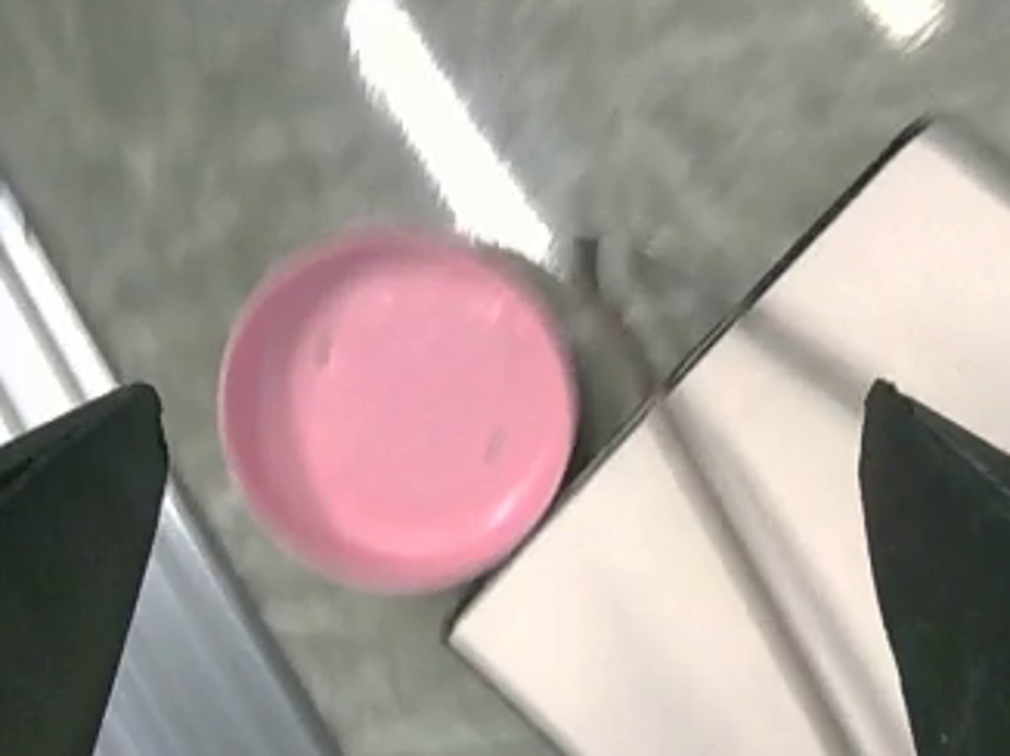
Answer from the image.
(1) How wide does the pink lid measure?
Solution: ~4.4 inches
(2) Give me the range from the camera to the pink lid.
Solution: ~15.8 inches
